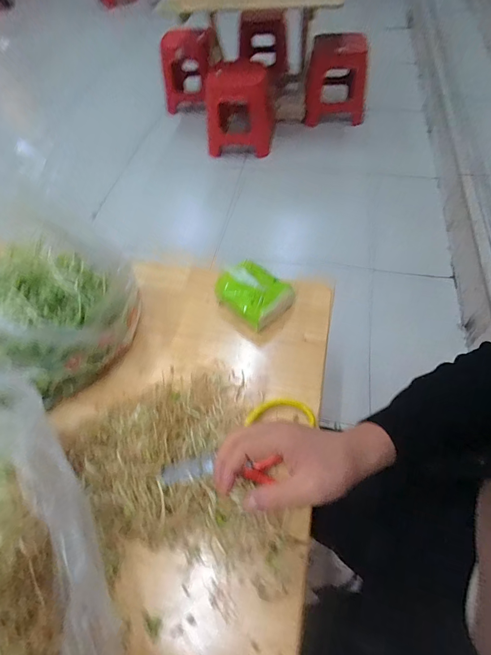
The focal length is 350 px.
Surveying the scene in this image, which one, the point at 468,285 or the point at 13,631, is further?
the point at 468,285

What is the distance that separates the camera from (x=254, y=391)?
49.4 cm

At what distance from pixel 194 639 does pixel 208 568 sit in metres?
0.06

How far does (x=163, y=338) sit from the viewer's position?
55.2cm

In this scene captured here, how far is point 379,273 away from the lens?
1.26m

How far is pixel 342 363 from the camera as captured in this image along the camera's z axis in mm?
1337

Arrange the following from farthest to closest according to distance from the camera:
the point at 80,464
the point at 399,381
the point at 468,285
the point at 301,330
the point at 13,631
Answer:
the point at 399,381, the point at 468,285, the point at 301,330, the point at 80,464, the point at 13,631

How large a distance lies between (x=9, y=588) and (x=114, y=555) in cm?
9.8

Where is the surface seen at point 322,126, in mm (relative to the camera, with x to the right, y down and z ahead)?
(416, -1089, 1898)

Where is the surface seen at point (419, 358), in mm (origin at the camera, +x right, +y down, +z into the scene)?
(653, 115, 1313)

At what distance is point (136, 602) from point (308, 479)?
0.798ft

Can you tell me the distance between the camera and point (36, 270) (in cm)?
49.4

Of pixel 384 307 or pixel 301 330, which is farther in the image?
pixel 384 307

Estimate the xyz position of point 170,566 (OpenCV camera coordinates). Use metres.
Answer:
(-0.084, 0.265, 0.389)

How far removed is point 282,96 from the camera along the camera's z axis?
217.9cm

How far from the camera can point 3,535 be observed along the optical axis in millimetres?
348

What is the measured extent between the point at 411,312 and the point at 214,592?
1144 mm

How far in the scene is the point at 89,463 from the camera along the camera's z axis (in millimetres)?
424

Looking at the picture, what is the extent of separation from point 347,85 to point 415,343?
1736mm

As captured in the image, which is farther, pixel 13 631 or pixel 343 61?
pixel 343 61

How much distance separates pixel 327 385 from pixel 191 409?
3.085ft

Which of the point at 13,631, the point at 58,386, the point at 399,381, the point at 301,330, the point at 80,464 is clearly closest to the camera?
the point at 13,631

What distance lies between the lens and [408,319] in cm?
127.5
